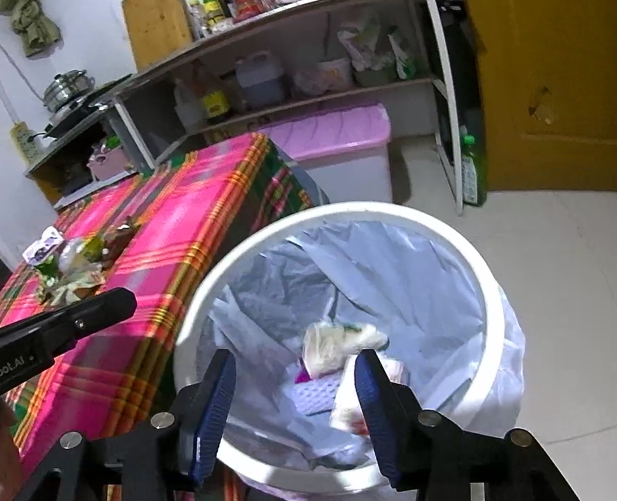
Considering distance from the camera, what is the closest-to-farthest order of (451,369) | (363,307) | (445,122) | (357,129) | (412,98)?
(451,369) < (363,307) < (357,129) < (445,122) < (412,98)

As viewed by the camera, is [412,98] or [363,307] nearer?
[363,307]

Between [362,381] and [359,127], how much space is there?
2.940ft

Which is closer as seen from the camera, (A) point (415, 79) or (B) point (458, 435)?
(B) point (458, 435)

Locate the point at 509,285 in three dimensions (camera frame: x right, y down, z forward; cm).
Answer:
(53.3, 8.1, 72.3)

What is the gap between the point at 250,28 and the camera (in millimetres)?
735

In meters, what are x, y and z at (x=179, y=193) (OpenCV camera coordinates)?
(-0.172, -0.080, 0.403)

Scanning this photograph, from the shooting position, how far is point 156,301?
0.241 metres

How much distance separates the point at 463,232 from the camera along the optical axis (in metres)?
0.914

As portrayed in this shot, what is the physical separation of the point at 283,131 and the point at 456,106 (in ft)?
1.893

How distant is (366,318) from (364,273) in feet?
0.195

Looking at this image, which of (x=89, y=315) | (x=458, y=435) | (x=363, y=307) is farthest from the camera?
(x=363, y=307)

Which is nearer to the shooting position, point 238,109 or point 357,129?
point 357,129

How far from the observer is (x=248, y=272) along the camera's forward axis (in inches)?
12.01

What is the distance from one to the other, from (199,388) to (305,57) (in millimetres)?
1314

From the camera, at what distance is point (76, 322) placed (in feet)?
0.439

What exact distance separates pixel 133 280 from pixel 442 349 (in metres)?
0.289

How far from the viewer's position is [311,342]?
0.315m

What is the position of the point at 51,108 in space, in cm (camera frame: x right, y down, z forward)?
(-129.9, -77.8, 113.1)

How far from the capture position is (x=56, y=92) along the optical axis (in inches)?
42.53

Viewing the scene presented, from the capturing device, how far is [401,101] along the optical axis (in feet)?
3.838

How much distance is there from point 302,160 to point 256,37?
654 mm

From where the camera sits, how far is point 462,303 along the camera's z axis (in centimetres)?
22.0
